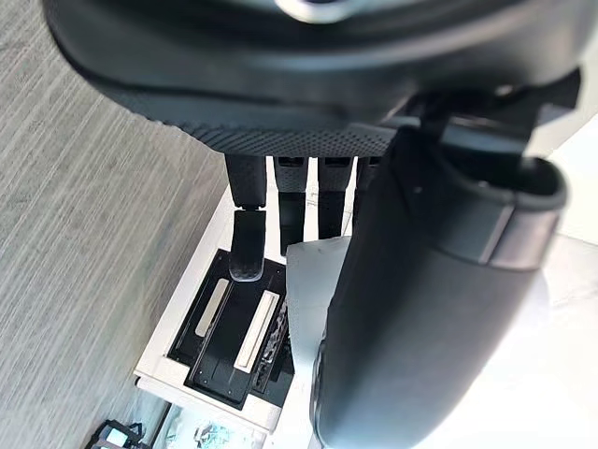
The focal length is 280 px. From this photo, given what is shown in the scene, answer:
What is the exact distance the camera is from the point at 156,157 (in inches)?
42.04

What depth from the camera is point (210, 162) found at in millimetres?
1399

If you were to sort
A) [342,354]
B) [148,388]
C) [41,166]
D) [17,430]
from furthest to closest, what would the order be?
[148,388] > [17,430] > [41,166] > [342,354]

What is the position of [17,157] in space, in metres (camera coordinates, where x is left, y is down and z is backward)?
(0.721, -0.196, -0.663)

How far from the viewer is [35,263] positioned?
77.9 centimetres

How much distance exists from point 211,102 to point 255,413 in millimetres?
1460

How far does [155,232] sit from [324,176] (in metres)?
1.248

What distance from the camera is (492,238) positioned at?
0.043 metres

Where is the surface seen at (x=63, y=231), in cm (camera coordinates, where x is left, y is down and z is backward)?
(74.6, -2.0, -82.6)

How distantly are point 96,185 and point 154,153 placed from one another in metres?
0.248

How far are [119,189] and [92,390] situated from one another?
0.844 metres

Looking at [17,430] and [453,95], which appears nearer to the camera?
[453,95]

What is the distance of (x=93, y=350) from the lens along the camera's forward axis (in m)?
1.079

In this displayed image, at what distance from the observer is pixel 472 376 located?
0.190 ft

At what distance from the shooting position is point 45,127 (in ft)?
2.296

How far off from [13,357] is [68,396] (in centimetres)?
34.1

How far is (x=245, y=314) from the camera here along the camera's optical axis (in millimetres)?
1064

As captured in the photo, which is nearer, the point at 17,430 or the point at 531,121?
the point at 531,121

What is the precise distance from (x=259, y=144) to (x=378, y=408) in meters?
0.079

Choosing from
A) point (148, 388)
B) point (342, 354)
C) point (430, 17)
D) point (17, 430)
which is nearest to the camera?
point (430, 17)

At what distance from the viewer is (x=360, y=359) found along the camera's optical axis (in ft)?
0.207

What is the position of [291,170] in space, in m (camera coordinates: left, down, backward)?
(0.010, -0.033, -0.136)

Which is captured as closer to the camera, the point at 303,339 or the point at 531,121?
the point at 531,121
